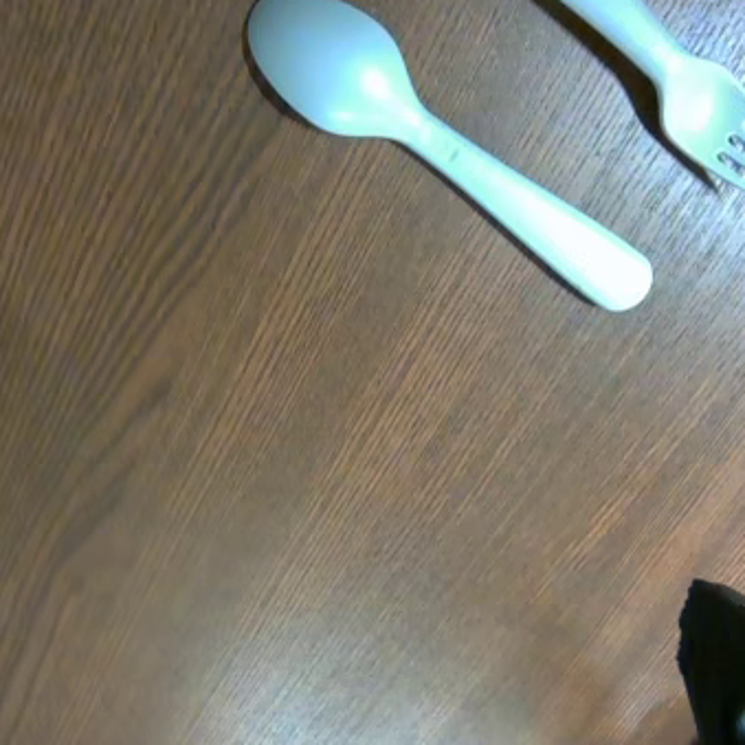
Query: A robot computes the horizontal offset from the fork seen at (719, 126) to the white spoon seen at (330, 58) in image pixels, with x increasing rightward. Is that offset positive or negative?
Result: Negative.
Query: Is pulling the fork seen at (719, 126) to the right in the photo a way to move it away from the white spoon seen at (330, 58)?
Result: Yes.
